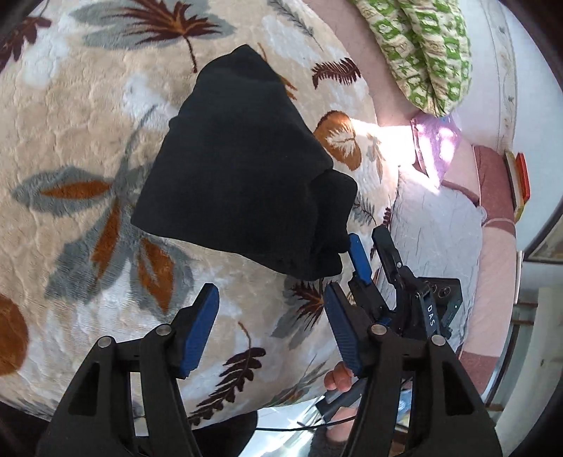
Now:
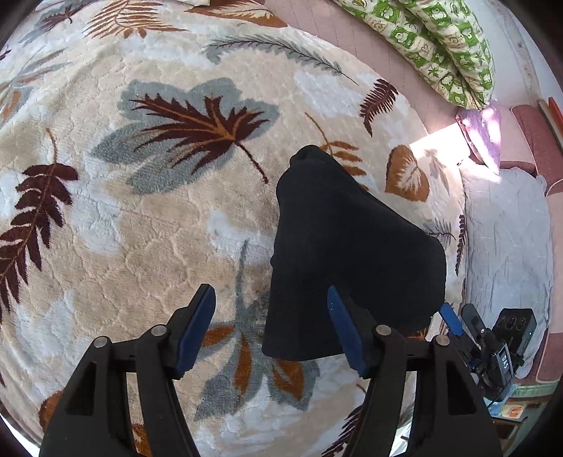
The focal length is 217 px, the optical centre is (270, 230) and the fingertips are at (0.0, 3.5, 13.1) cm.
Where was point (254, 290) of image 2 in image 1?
[143, 154]
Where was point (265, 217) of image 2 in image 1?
[180, 96]
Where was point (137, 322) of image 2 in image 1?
[28, 155]
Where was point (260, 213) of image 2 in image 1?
[177, 91]
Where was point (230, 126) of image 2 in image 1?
[186, 25]
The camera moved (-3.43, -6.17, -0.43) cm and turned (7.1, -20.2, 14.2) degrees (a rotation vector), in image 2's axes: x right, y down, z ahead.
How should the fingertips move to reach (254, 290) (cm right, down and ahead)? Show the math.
Match in image 1: (143, 154)
Lens distortion: too large to triangulate
Depth by eye ≈ 15.4 cm
Right of the camera ≈ -1.2 cm
Down from the camera ≈ 4.4 cm
Offset = (right, down, depth) − fingertips = (-1.2, 4.4, 15.4) − (0.0, 3.5, 13.1) = (-1.2, 0.9, 2.3) cm
If I closed now, would that point be between the fingertips? no
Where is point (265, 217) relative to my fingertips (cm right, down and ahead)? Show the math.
Match in image 1: (180, 96)
Lens distortion: too large to triangulate
Depth by eye ≈ 16.7 cm
Right of the camera = (x − centre x) × depth ÷ focal length = (265 − 270) × 16.7 ÷ 217 = -0.4 cm
Down from the camera = (y − centre y) × depth ÷ focal length = (217 − 230) × 16.7 ÷ 217 = -1.0 cm
Offset = (right, down, depth) − fingertips = (-0.4, -1.0, 16.7) − (0.0, 3.5, 13.1) = (-0.4, -4.5, 3.6) cm
If I closed now, would that point be between the fingertips? no
